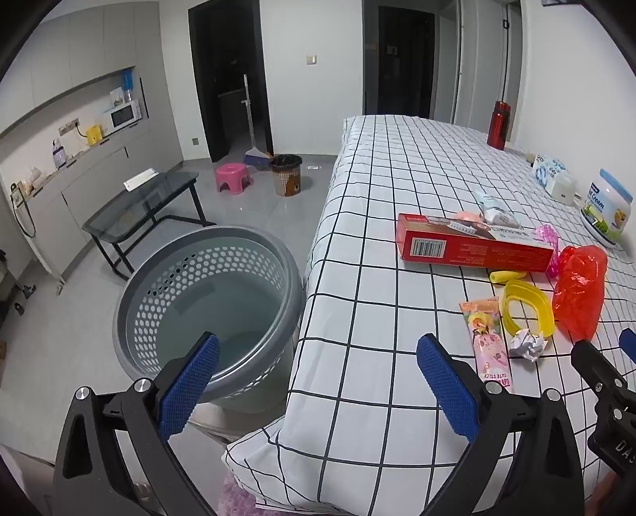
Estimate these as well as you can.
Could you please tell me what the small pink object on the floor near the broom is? A plastic stool
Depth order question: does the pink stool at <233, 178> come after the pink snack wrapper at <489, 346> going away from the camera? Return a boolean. true
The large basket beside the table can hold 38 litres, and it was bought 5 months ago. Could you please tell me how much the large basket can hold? 38 litres
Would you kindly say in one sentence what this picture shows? The picture shows a room seen from a gripper's camera, with assorted items on a checked tablecloth and a large basket next to it.
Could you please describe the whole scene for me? A gripper with blue pads is held over a table covered with a white cloth in a black grid pattern, where various packages and other small items are lying. A large grey basket stands beside the table. Behind it is a room with a kitchen counter along the left wall, a low dark table, a pink stool and dark doorways.
